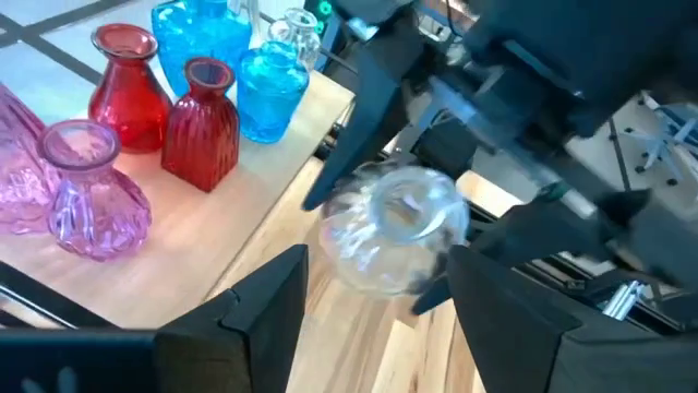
Query: how far to strafe and how far to raise or lower to aim at the blue vase @ (x=200, y=28)
No need to be exact. Write numbers in words.
Result: left fifteen centimetres, up nine centimetres
Query: Would the gripper have to move left or right to meet the ribbed red vase @ (x=202, y=138)?
Result: left
Query: How far off is the pink vase @ (x=100, y=219) from the hand's fingertips? No need to be exact. Write numbers in words.
Result: twenty centimetres
